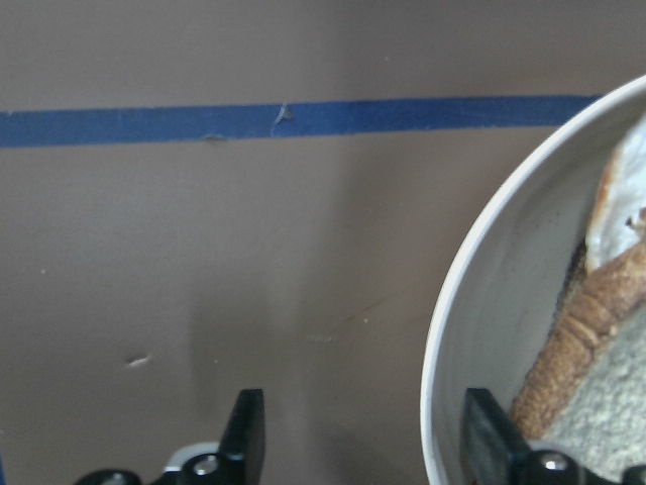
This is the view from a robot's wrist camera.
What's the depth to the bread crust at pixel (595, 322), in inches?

5.8 inches

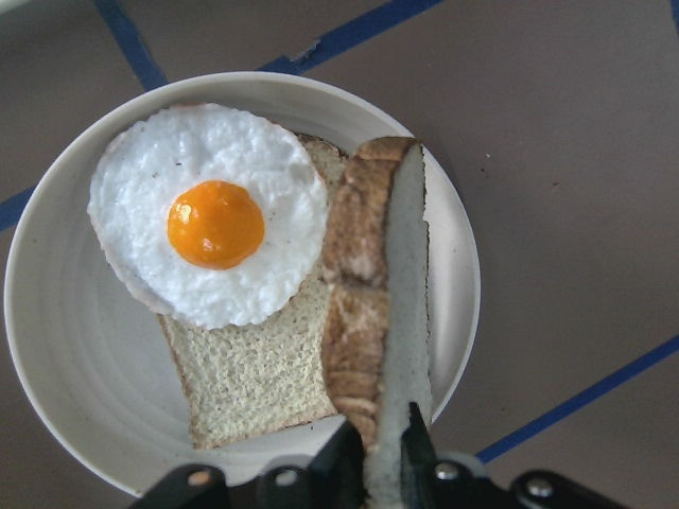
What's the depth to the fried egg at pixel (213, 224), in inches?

7.3 inches

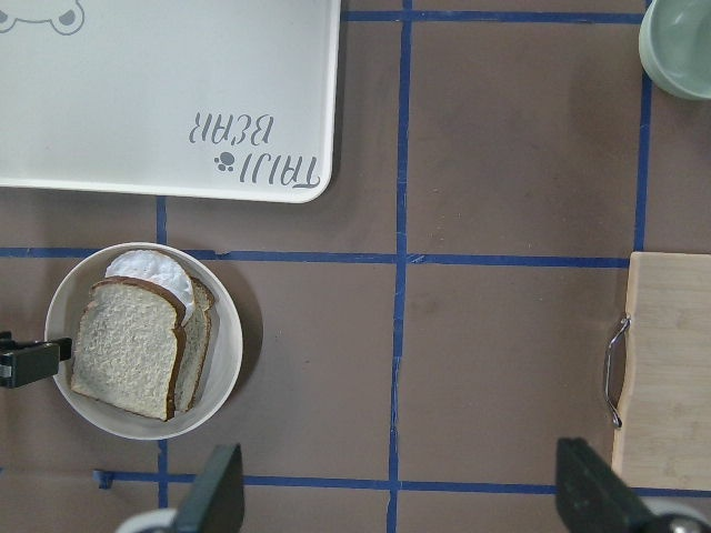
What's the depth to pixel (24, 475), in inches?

21.5 inches

